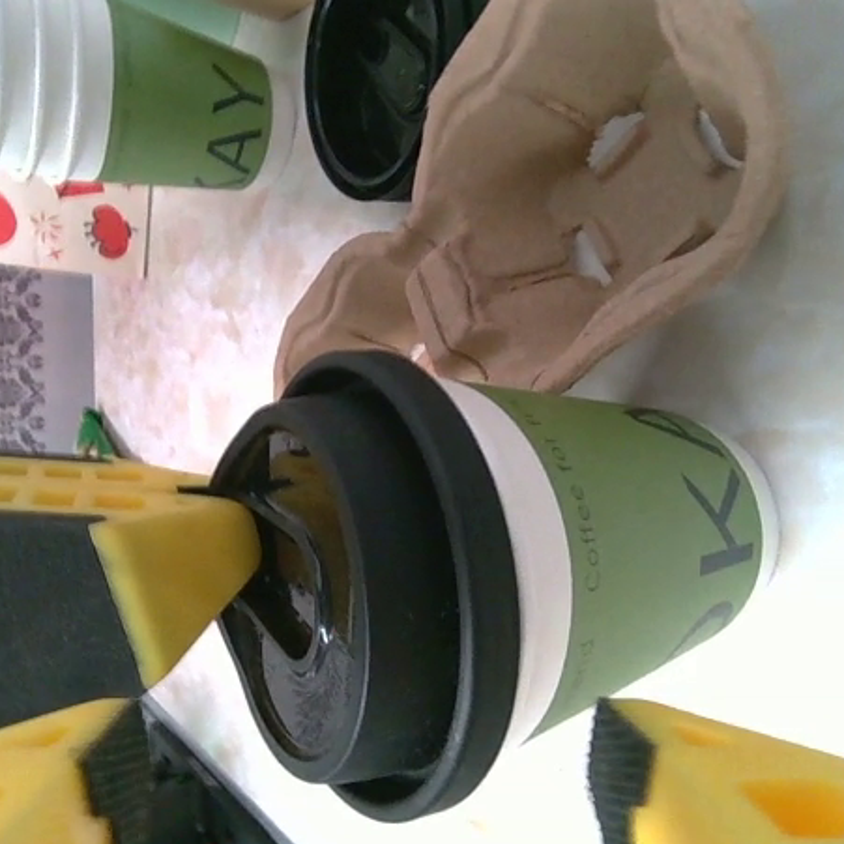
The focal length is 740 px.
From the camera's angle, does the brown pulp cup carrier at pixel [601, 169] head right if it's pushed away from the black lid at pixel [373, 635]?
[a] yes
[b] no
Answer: [a]
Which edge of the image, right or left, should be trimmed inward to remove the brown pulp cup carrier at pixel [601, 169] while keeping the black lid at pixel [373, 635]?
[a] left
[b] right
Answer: [b]
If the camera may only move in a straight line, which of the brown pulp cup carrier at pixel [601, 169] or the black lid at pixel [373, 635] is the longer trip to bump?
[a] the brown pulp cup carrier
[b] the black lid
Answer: [a]
